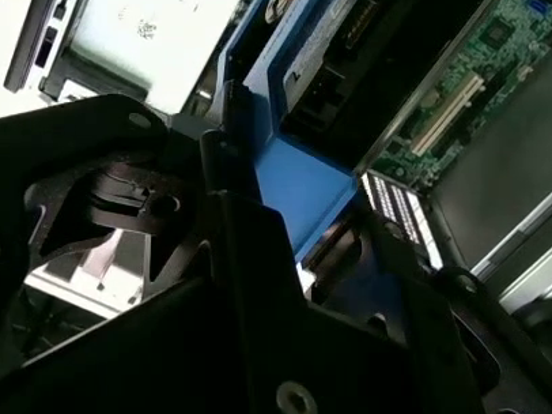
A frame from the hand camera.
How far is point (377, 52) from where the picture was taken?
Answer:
125 mm.
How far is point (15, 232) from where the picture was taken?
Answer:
71 mm.
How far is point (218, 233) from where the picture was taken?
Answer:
90 mm.
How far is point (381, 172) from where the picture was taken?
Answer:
516 mm.
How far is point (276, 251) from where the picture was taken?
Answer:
90 mm.
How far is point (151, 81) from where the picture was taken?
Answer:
320 mm.
